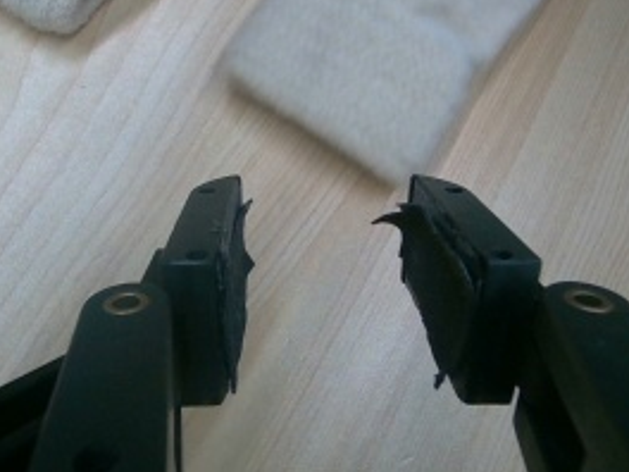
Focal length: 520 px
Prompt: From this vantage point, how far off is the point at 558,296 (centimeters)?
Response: approx. 7.7 centimeters

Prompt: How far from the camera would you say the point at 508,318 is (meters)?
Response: approx. 0.081 meters

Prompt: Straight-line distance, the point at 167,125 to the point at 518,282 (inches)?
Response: approx. 5.0 inches

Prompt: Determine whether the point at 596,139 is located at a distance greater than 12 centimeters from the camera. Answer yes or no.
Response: yes

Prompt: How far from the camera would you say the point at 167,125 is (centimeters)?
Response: approx. 16.7 centimeters

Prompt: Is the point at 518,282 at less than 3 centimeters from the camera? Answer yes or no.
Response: no

